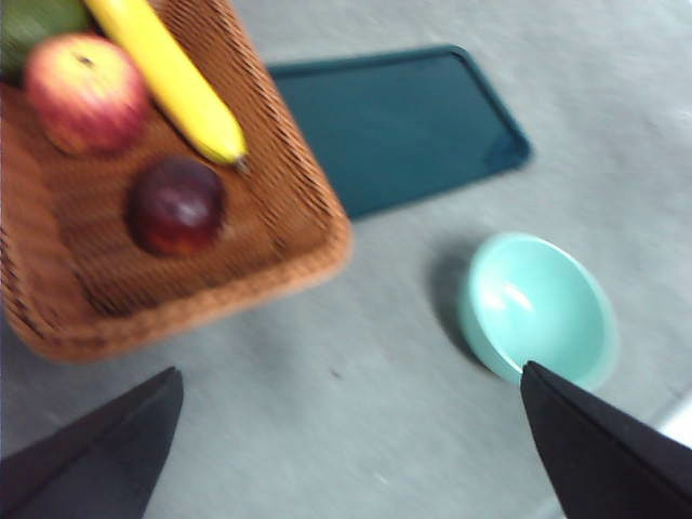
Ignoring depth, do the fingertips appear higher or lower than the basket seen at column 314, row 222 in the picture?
In the picture, the fingertips appear lower than the basket seen at column 314, row 222.
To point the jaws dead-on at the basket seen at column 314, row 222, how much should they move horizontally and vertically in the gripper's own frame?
Aligning the claw with the basket seen at column 314, row 222 in the gripper frame takes 1.1 in to the left and 0.9 in down.
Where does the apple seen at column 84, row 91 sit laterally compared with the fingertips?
It comes to 6.3 in to the left.
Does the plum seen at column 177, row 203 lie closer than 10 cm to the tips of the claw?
No.
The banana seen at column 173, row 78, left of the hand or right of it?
Left, I think.
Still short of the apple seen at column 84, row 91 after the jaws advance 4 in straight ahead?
Yes.
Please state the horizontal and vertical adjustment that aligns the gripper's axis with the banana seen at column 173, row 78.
Go 5.1 in to the left and 2.7 in up.
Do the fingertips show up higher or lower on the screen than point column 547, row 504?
The fingertips are higher in the camera image.
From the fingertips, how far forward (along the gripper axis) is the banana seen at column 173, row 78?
About 10.5 in, forward only.
